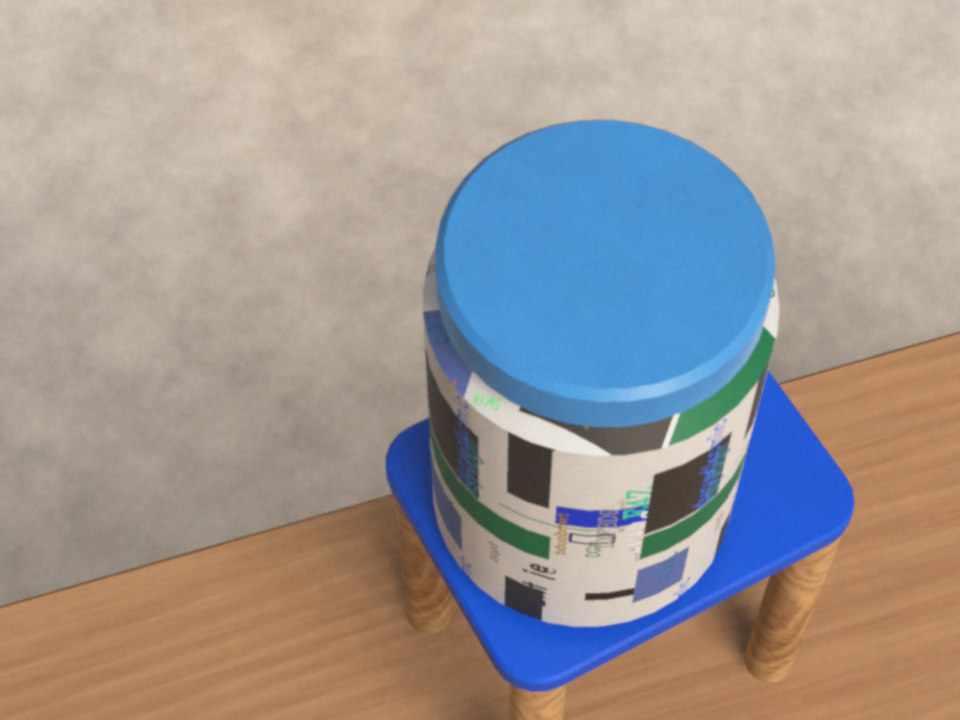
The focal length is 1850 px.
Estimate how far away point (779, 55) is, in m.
1.521
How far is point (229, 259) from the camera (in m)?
1.420
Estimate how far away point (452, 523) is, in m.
0.476
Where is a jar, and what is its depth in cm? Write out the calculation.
Location: (594, 366)
Endpoints: (427, 380), (768, 364)
Apparent size = √((768 − 427)² + (380 − 364)²) = 341 px
Real size ≈ 7.8 cm
Depth = focal length × real size / apparent size = 1850 × 7.8 / 341 = 42.3 cm
